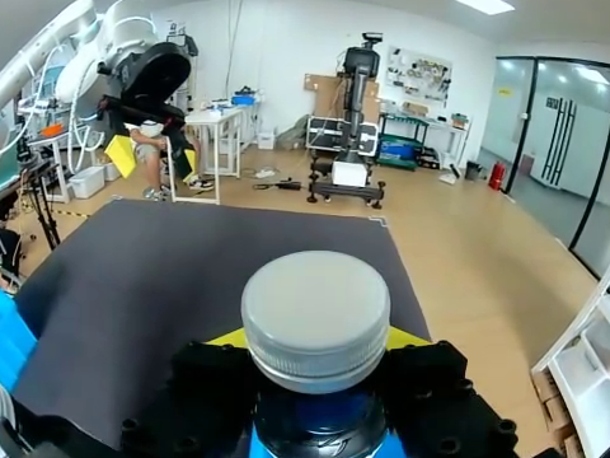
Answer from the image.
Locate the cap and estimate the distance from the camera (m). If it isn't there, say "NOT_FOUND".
<317, 318>, 0.06 m
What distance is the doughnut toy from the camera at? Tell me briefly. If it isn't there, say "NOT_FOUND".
NOT_FOUND
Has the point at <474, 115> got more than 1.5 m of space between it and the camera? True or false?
True
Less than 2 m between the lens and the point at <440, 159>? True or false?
False
